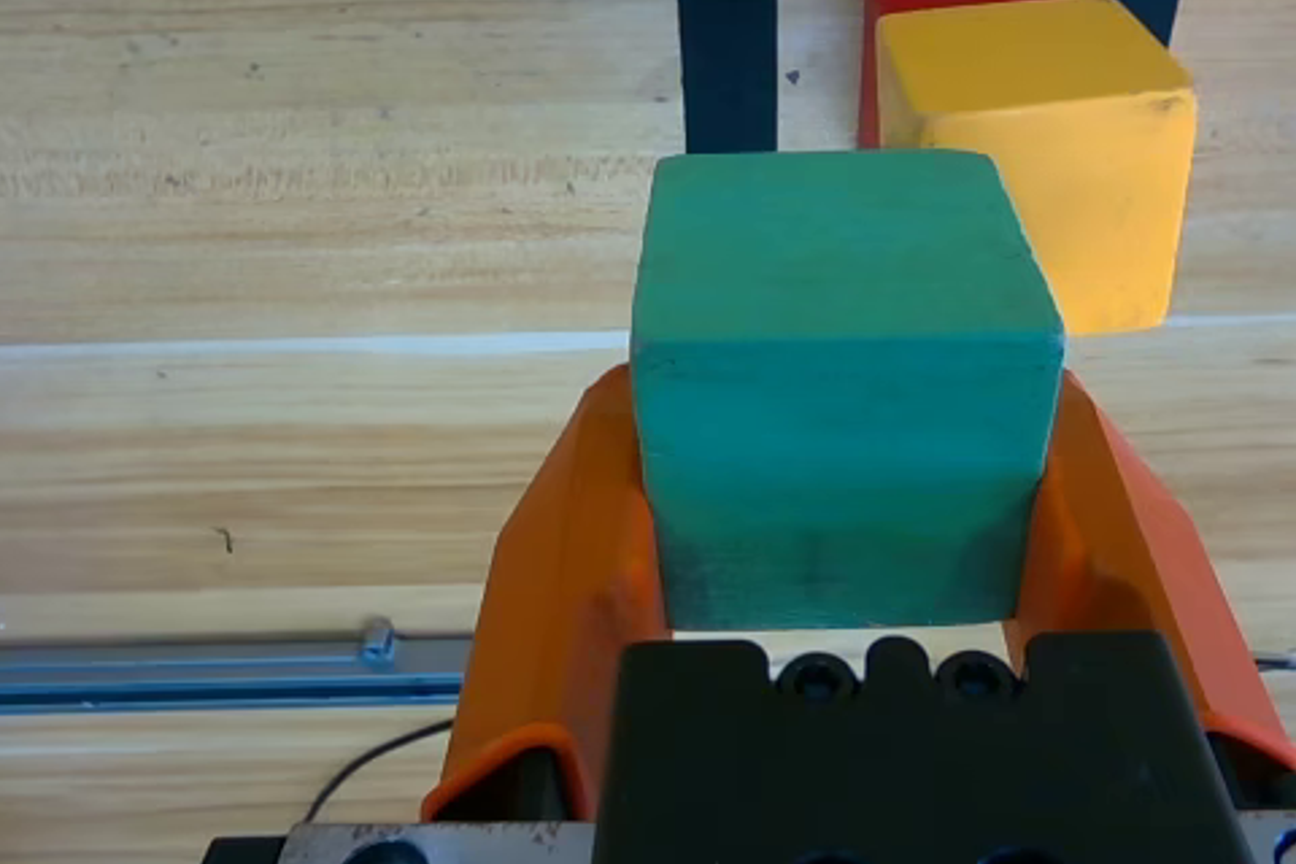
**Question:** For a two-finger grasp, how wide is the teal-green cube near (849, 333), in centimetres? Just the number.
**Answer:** 4.0

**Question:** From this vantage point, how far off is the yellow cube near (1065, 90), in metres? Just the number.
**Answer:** 0.144

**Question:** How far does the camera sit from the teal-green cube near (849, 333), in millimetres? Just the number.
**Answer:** 98

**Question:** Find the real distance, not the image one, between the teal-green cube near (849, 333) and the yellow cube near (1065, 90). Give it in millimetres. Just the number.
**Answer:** 66

